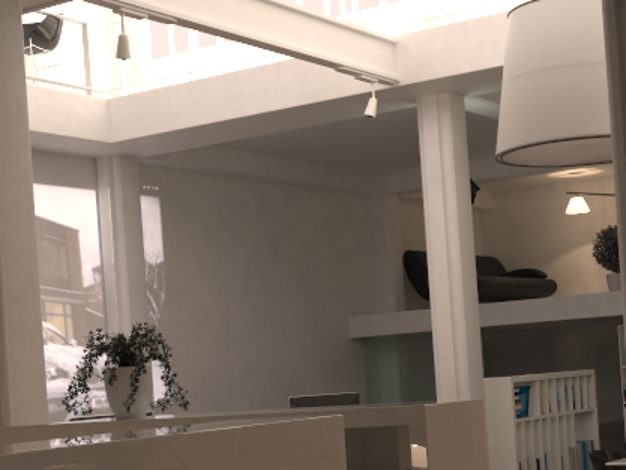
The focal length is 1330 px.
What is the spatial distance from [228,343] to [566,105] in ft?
33.2

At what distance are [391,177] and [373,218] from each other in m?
0.75

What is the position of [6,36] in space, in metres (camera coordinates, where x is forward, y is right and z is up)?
(9.33, -2.05, 1.32)

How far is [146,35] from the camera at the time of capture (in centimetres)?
1746

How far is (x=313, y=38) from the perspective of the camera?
12.7 meters

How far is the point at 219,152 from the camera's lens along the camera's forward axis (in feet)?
61.6

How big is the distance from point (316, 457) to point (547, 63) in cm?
552

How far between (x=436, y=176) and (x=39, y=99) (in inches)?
179

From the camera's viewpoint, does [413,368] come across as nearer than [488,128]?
No

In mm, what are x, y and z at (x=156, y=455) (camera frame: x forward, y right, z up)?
(4276, -501, -709)

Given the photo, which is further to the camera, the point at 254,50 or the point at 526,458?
the point at 254,50

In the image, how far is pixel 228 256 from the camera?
1923 cm

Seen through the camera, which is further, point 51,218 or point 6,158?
point 51,218

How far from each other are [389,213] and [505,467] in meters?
8.24

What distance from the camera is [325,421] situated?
506 centimetres

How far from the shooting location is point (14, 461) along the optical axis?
3.80m

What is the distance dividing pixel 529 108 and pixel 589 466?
25.0 ft

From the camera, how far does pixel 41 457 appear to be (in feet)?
12.7

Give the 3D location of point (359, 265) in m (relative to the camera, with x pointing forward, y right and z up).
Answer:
(22.01, 0.77, -0.50)

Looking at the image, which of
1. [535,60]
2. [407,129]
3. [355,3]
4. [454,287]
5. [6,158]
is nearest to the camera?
[6,158]

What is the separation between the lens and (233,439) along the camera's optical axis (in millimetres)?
4602

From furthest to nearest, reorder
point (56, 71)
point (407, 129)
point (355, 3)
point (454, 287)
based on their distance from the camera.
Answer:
1. point (407, 129)
2. point (56, 71)
3. point (355, 3)
4. point (454, 287)

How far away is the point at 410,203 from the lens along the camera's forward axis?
2359 centimetres
